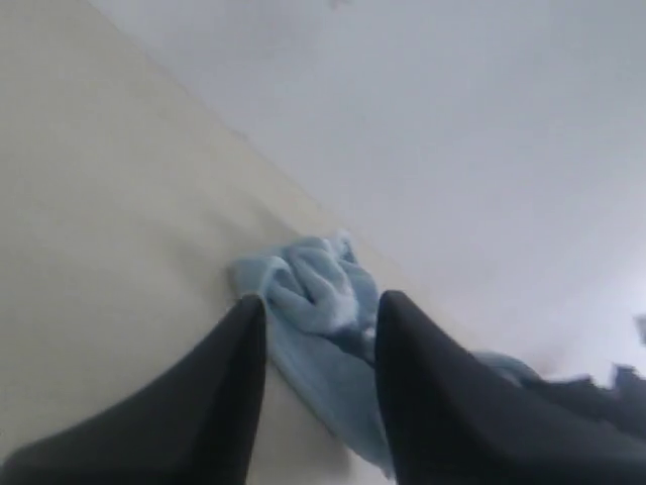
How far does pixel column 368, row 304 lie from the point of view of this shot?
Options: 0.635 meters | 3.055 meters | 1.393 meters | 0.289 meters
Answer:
0.635 meters
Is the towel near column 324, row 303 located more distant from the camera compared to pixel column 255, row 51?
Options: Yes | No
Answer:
No
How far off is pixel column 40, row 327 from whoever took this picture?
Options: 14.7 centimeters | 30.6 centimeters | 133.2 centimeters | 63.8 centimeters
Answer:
30.6 centimeters
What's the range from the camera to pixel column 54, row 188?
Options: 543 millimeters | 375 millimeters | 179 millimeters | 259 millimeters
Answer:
375 millimeters
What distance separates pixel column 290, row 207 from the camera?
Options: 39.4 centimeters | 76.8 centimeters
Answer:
76.8 centimeters
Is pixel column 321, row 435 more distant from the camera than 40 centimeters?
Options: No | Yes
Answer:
Yes
